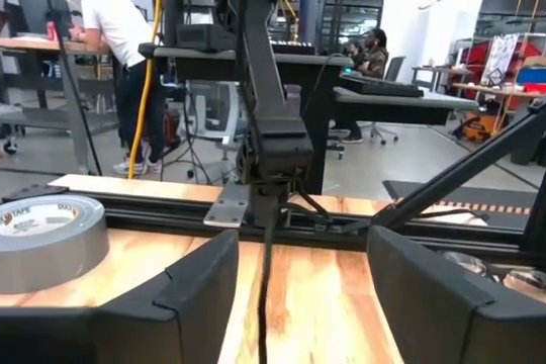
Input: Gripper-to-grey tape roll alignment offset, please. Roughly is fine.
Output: 25 cm left, 11 cm down
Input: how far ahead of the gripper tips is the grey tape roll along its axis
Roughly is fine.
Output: 19 cm
